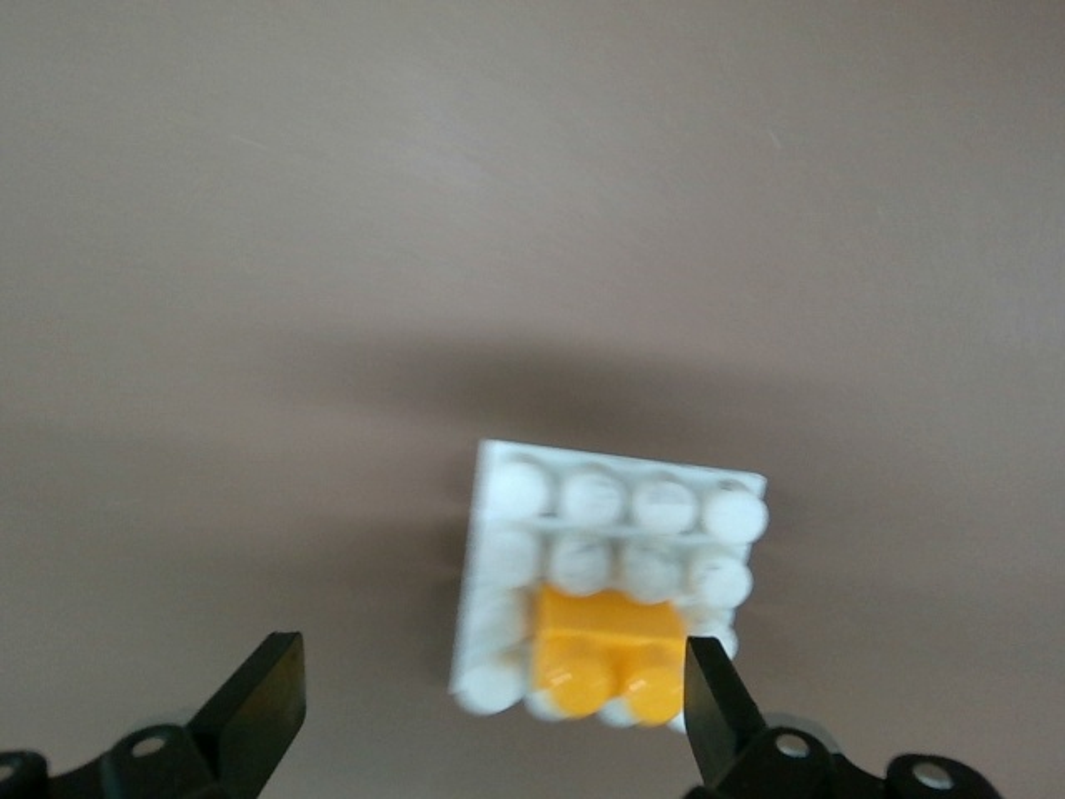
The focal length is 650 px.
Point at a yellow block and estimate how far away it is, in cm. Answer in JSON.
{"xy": [604, 648], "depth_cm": 26.7}
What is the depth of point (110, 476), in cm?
28.6
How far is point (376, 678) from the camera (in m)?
0.316
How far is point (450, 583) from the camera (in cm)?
30.8
